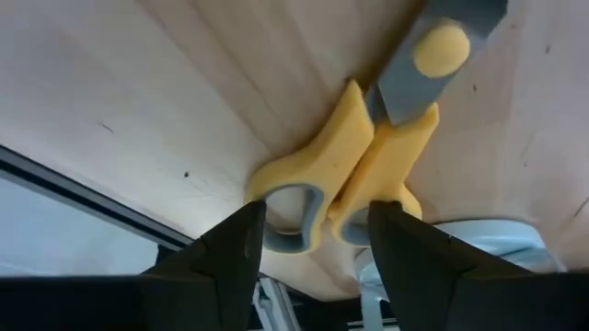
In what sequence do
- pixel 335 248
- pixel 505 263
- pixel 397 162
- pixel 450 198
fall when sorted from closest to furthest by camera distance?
pixel 505 263
pixel 397 162
pixel 450 198
pixel 335 248

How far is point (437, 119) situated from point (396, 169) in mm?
20

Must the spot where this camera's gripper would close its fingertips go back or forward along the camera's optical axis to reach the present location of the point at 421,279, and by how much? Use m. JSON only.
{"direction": "back", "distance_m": 0.036}

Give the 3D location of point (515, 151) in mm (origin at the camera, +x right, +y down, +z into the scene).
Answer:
(69, -4, 92)

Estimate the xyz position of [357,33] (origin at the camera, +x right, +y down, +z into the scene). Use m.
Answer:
(0.013, -0.027, 0.060)

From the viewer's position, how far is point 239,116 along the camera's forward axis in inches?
3.06

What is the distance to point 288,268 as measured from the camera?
0.602ft

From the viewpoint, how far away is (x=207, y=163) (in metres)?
0.095

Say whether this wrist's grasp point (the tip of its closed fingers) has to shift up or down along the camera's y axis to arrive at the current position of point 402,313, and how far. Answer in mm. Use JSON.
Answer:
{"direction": "down", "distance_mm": 22}

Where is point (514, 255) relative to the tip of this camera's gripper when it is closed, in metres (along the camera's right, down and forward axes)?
(0.094, 0.024, 0.031)

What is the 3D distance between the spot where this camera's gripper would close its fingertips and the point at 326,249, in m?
0.053

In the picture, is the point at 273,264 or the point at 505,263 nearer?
the point at 505,263

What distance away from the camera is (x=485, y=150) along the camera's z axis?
0.091m

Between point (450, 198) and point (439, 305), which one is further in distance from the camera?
point (450, 198)

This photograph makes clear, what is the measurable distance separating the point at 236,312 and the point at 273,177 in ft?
0.125

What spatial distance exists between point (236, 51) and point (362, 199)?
6.3 centimetres

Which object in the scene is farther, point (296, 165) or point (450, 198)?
point (450, 198)

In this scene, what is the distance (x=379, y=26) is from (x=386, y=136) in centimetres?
3.0

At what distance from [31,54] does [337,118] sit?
2.69 inches

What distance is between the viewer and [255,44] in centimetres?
6.1

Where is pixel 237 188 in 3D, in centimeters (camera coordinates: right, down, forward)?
(-2.0, 0.8, 10.7)

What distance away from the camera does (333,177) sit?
90mm

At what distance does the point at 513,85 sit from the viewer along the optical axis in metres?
0.071

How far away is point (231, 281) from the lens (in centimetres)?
6.5

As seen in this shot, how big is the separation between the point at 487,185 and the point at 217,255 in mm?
96

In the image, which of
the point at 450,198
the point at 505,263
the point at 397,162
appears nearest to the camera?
the point at 505,263

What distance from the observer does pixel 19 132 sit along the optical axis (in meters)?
0.081
